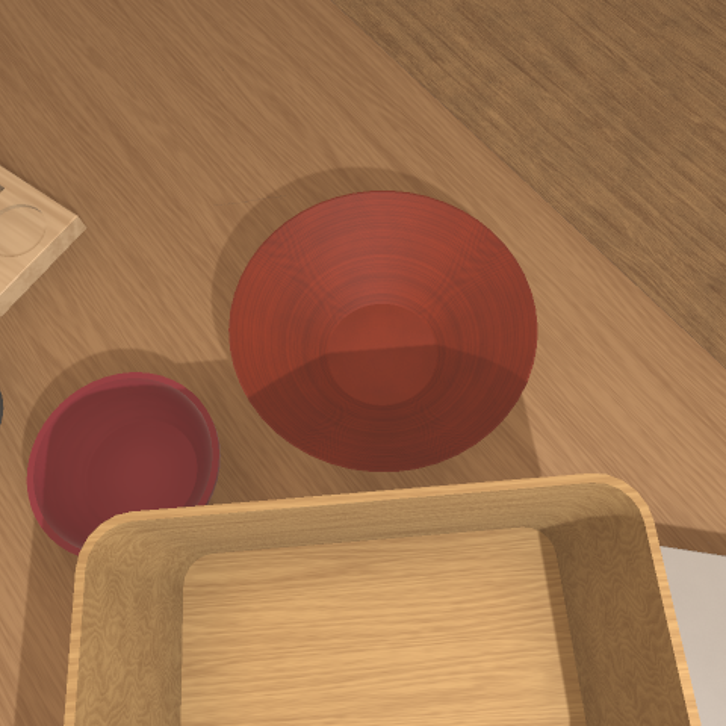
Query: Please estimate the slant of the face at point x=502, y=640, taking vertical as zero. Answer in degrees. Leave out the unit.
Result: 90
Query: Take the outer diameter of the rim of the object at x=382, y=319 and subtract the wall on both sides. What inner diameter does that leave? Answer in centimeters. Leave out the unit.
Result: 16
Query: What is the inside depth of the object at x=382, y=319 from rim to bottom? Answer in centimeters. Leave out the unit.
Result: 5
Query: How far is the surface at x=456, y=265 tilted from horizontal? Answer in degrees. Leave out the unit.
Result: 45
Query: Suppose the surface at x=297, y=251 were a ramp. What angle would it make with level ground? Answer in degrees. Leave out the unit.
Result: 45
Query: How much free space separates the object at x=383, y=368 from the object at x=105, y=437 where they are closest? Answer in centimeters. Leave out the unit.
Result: 3
